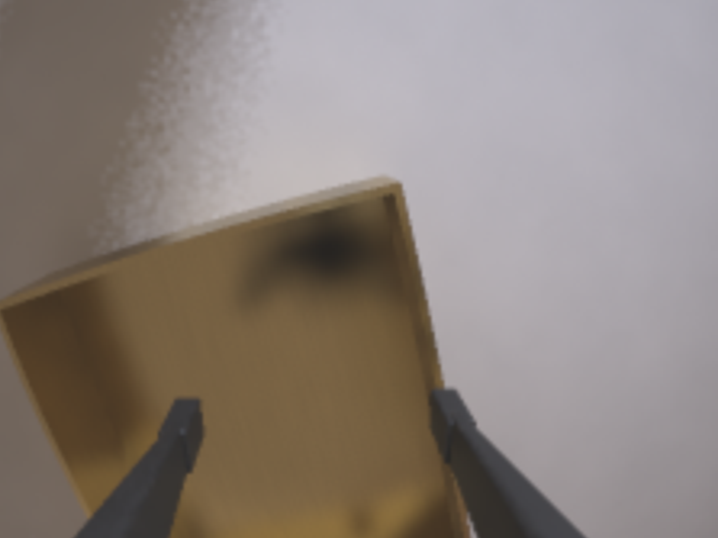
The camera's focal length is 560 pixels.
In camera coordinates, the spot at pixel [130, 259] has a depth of 0.175 m.
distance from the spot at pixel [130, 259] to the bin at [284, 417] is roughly 0.105 m
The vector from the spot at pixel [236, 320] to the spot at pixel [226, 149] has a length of 0.071 m.
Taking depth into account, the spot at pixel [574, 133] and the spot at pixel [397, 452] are 0.163 m apart.
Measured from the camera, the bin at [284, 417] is 0.242 m away.
